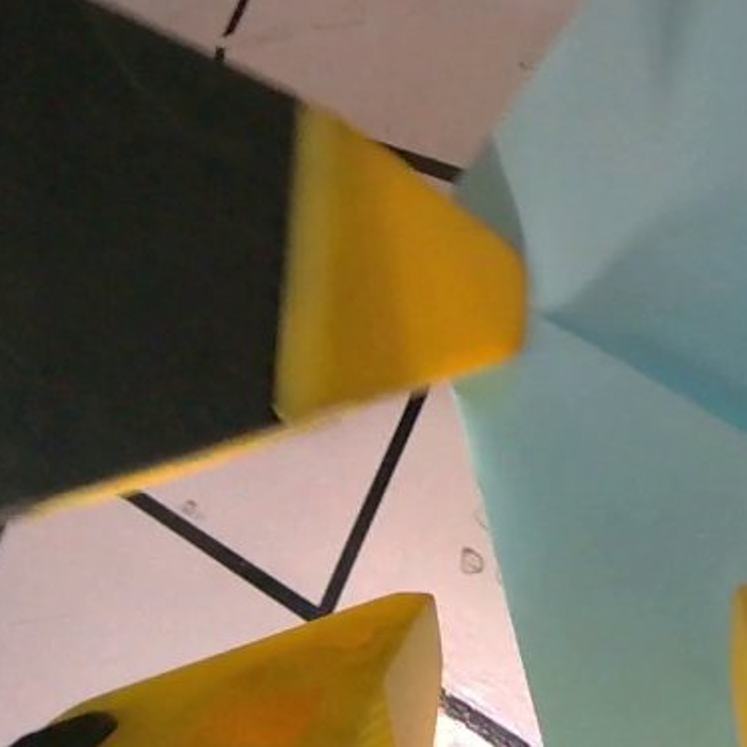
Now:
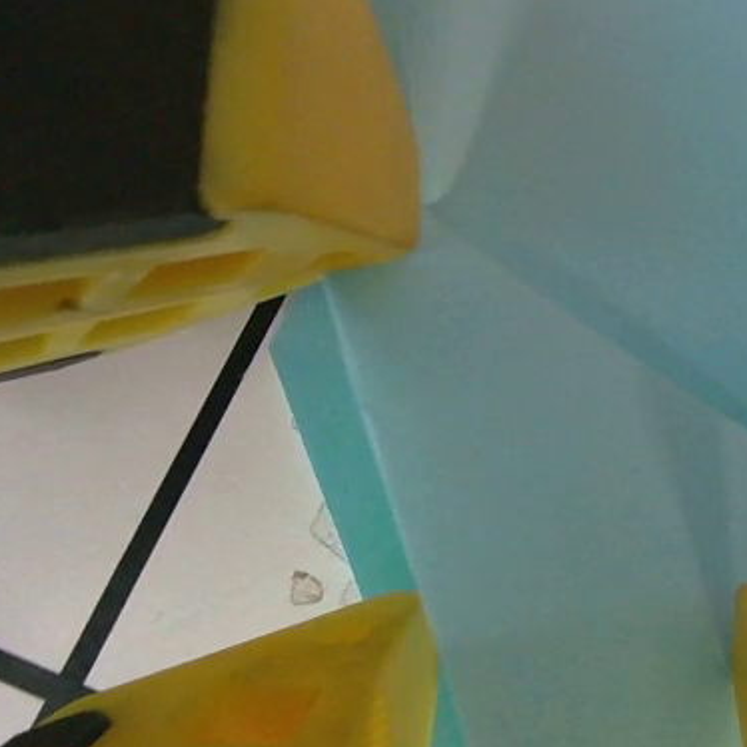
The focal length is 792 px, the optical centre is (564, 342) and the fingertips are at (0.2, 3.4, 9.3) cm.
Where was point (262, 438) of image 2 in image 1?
[441, 444]
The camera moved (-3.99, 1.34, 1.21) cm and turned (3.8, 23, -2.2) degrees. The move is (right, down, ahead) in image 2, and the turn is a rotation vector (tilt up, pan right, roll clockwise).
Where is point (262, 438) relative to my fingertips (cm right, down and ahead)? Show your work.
In image 1: (441, 444)
Lens distortion: small
Without the rotation = (441, 444) rotated by (-3.8, -23, 2.2) degrees = (62, 508)
Shift in x = 62 - 262 = -200 px
Pixels from centre = 62 - 564 = -502 px
Depth = (focal length * move right - pixels from centre * move ahead) / shift = (792 * (-3.99) - (-502) * 1.21) / (-200) = (-3160.08 - (-607.42)) / (-200) = -2552.66 / (-200) = 12.8 cm
Right of the camera = (x - centre x) * depth / focal length = (262 - 564) * 12.8 / 792 = -4.9 cm
Down from the camera = (y - centre y) * depth / focal length = (438 - 342) * 12.8 / 792 = 1.6 cm
Offset = (right, down, depth) - fingertips = (-4.9, 1.6, 12.8) - (0.2, 3.4, 9.3) = (-5.1, -1.8, 3.5) cm
If I closed now, would that point be between the fingertips? no
